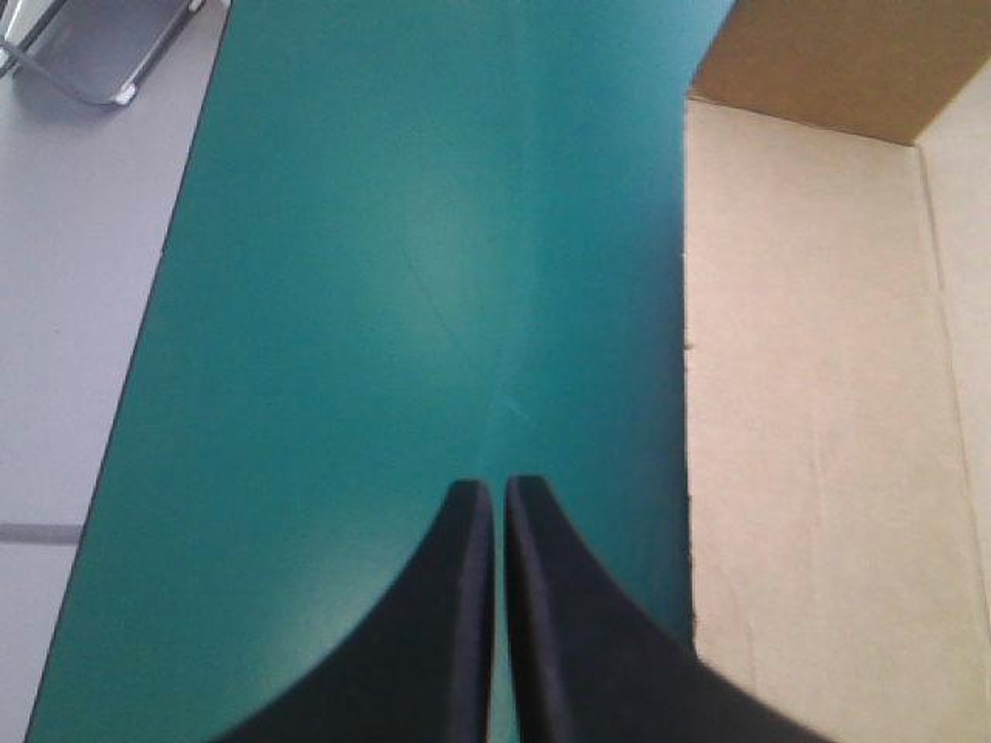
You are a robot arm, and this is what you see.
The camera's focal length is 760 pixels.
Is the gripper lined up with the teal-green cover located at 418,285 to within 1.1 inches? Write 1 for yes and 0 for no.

0

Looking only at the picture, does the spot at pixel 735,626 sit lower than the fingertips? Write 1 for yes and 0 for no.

1.

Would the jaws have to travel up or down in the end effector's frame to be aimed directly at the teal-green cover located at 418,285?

Shift down.

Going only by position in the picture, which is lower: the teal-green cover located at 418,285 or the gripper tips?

In the picture, the gripper tips appear lower than the teal-green cover located at 418,285.

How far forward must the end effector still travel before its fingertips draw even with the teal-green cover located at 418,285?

It's 23 centimeters.

